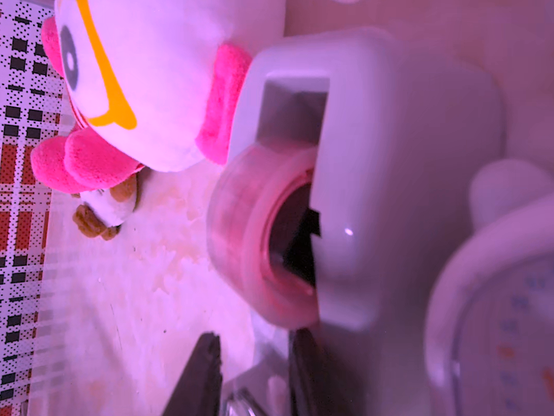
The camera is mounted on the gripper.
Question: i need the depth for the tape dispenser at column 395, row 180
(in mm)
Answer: 71

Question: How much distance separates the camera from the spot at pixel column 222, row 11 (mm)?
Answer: 105

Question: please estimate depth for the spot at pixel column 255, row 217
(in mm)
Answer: 77

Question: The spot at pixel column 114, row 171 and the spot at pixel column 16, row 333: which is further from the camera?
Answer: spot at pixel column 16, row 333

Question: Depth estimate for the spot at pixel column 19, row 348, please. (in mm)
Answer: 676

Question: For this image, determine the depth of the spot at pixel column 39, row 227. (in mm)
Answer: 646

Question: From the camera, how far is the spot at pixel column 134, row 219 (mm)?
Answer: 288

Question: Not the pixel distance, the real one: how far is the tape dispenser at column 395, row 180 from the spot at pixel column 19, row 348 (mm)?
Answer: 845

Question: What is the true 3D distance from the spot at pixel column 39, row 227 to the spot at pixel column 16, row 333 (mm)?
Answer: 196

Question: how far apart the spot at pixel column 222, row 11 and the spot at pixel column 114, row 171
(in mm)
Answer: 96

